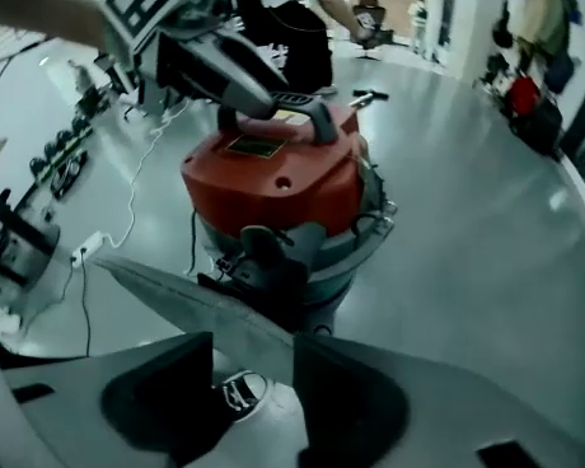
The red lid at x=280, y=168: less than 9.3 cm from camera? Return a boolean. False
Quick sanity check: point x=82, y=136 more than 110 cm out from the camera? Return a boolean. True
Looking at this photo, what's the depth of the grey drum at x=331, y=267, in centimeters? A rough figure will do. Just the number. 23
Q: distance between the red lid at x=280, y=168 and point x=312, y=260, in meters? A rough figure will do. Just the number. 0.09
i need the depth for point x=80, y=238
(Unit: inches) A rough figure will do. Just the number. 28
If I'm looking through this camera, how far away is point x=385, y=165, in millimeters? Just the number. 840
